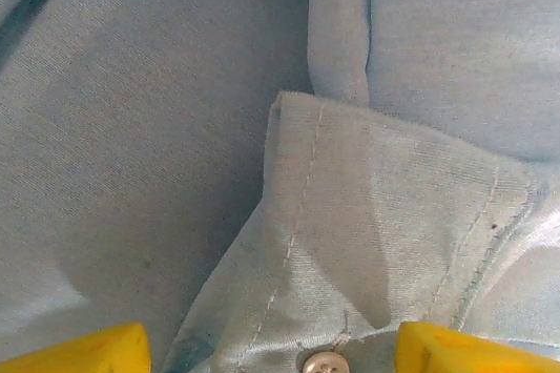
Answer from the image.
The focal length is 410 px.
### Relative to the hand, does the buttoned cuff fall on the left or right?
right

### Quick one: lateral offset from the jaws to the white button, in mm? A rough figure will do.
right by 12 mm

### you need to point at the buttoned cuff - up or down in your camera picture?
up

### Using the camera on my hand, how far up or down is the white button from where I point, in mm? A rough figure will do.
down by 4 mm

